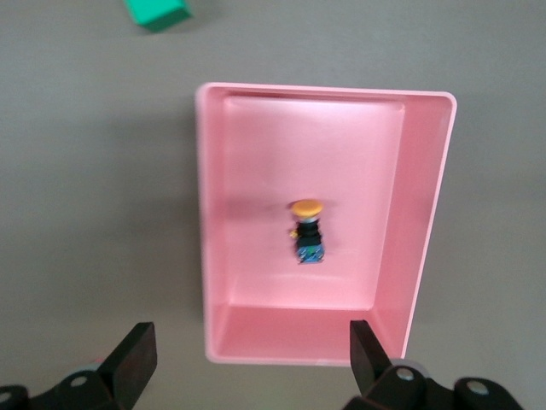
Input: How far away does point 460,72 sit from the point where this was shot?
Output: 388 millimetres.
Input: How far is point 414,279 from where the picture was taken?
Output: 377 millimetres.
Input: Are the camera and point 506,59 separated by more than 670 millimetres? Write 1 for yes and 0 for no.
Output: 0
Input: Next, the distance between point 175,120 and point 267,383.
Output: 441 millimetres.
